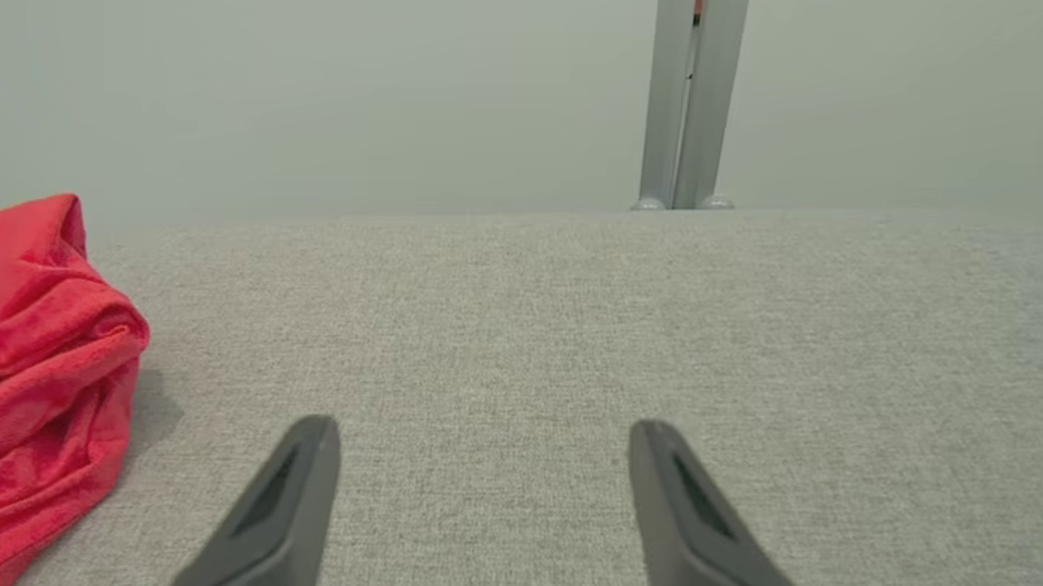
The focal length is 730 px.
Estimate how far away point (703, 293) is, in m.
0.303
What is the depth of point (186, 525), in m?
0.216
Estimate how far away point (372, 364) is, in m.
0.273
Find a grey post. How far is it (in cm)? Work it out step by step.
Position in the image: (713, 41)
Opposite edges: (654, 43), (738, 52)
Span in pixels = √((738 - 654)² + (52 - 43)²) = 84 px
Real span ≈ 7.4 cm
Distance from the camera = focal length · real span / span in pixels = 730 · 7.4 / 84 = 64.3 cm
